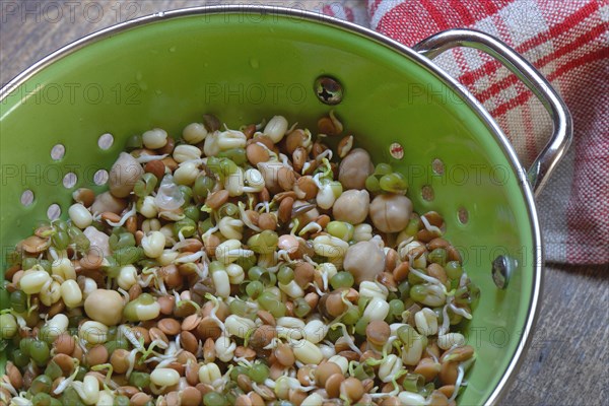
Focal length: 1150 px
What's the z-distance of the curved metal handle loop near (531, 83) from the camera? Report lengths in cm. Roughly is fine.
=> Close to 45 centimeters.
